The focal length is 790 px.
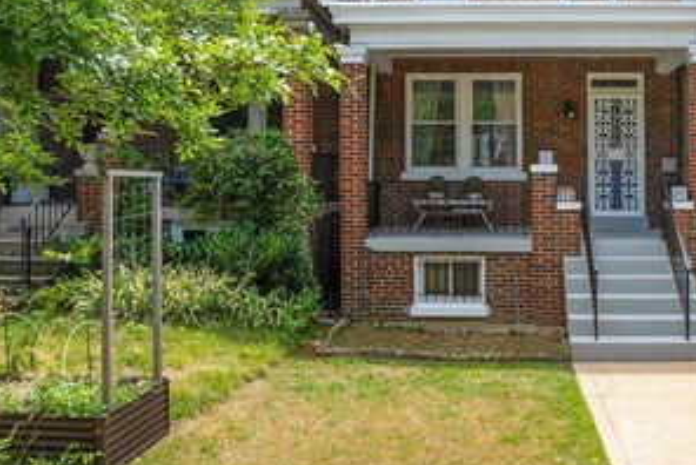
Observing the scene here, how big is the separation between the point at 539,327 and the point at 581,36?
4389 mm

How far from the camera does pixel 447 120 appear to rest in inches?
569

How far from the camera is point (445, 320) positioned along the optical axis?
38.2 ft

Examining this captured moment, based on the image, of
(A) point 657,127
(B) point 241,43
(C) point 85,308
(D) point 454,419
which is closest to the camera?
(B) point 241,43

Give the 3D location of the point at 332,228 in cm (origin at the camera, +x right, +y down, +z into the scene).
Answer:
(-20, -5, 1349)

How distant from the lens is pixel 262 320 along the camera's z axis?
418 inches

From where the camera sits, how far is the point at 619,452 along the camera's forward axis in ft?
20.4

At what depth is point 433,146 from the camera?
47.6ft

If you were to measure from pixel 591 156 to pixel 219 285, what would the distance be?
7109mm

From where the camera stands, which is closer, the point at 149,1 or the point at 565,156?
the point at 149,1

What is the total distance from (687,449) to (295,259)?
658cm

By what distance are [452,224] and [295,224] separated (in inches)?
132

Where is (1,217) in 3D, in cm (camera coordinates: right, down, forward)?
(-574, -25, 1465)

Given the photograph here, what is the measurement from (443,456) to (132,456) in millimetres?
2356

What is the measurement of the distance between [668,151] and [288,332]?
307 inches

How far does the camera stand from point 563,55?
12397 millimetres

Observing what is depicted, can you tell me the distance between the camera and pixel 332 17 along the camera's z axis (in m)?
12.0

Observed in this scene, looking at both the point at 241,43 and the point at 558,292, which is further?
the point at 558,292

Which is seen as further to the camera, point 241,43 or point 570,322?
point 570,322

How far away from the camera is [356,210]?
39.4 feet

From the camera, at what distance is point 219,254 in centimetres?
1149

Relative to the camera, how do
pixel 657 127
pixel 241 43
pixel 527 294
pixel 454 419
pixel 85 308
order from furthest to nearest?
pixel 657 127, pixel 527 294, pixel 85 308, pixel 454 419, pixel 241 43

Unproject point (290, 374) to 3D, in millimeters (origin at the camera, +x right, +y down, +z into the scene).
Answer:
(-595, 1577, 8990)
